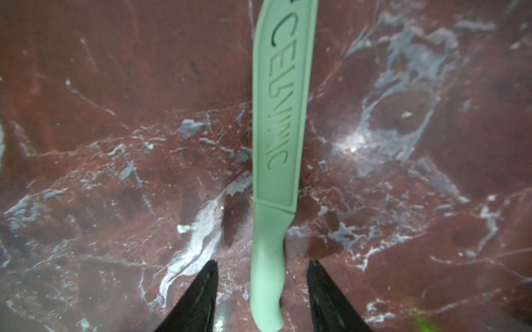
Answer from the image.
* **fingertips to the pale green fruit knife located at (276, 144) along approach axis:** 0.6 centimetres
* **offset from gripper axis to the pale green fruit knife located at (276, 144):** right 0.5 centimetres, up 6.1 centimetres
